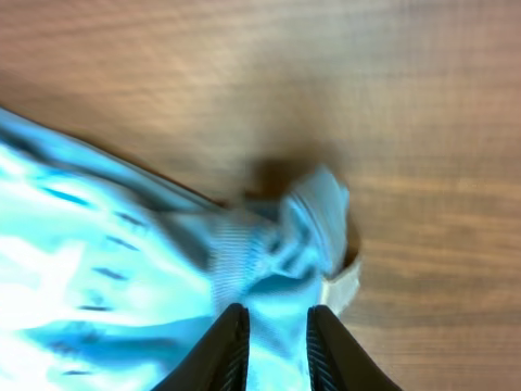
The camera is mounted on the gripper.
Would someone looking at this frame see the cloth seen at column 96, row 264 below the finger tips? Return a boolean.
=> False.
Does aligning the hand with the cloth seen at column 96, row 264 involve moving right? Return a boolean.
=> False
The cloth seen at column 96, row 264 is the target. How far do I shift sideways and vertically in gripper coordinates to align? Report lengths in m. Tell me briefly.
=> Shift 0.107 m to the left and 0.052 m down.
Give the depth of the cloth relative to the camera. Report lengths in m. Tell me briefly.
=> 0.206 m.
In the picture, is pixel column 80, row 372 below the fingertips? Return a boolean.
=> True.
